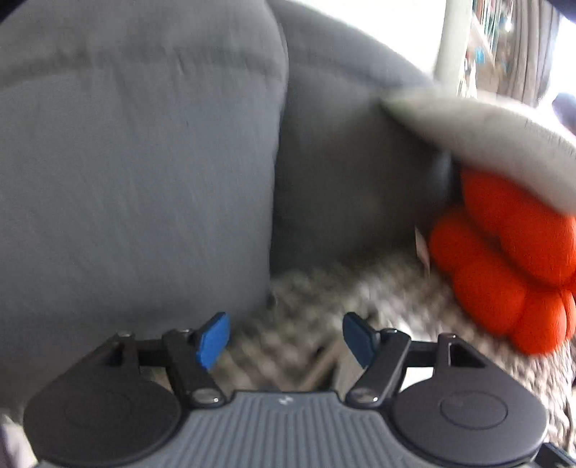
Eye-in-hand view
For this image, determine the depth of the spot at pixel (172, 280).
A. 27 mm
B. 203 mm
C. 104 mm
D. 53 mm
B
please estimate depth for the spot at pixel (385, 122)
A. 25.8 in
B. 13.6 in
B
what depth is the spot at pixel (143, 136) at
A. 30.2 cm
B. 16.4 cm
B
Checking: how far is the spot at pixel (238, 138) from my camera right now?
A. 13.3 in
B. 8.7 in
B
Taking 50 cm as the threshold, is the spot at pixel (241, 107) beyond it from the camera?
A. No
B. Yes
A
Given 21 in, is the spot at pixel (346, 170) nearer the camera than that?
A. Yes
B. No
A
